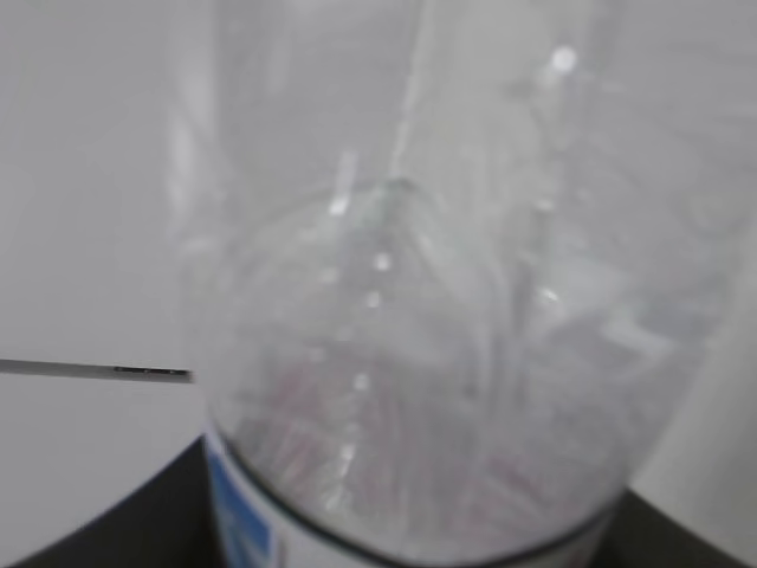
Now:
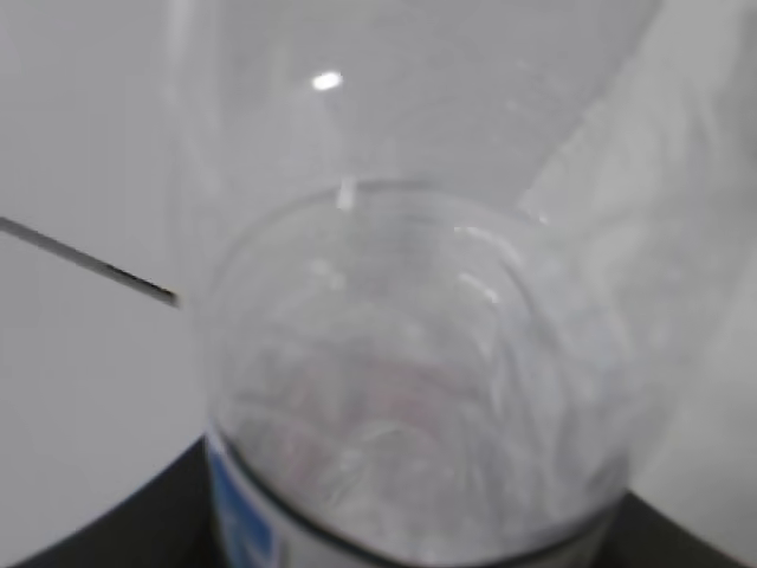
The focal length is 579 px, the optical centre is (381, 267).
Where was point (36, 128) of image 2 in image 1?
[4, 275]
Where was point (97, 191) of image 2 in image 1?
[81, 307]
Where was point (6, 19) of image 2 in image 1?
out of view
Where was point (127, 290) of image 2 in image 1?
[146, 386]
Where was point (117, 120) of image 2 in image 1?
[70, 235]
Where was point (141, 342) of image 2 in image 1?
[178, 428]
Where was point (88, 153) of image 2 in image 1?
[58, 277]
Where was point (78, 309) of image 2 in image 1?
[109, 422]
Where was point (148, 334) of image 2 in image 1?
[182, 418]
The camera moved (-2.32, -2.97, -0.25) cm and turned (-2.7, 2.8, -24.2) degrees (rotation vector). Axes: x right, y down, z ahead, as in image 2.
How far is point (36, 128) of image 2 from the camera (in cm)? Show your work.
Same point in image 1: (4, 275)
Lens distortion: small
With the camera's turn undone = (4, 275) rotated by (2.7, -2.8, 24.2) degrees = (-2, 81)
Disparity in y = 81 − 128 = -47 px
Pixels from centre = 81 − 267 = -186 px
Depth = (focal length × move down − pixels from centre × move ahead) ÷ disparity = (579 × (-2.97) − (-186) × (-0.25)) ÷ (-47) = (-1719.63 − 46.5) ÷ (-47) = -1766.13 ÷ (-47) = 37.6 cm
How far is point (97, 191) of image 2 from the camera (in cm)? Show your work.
Same point in image 1: (81, 307)
Lens distortion: small
With the camera's turn undone = (81, 307) rotated by (2.7, -2.8, 24.2) degrees = (60, 145)
Disparity in y = 145 − 191 = -46 px
Pixels from centre = 145 − 267 = -122 px
Depth = (focal length × move down − pixels from centre × move ahead) ÷ disparity = (579 × (-2.97) − (-122) × (-0.25)) ÷ (-46) = (-1719.63 − 30.5) ÷ (-46) = -1750.13 ÷ (-46) = 38.0 cm
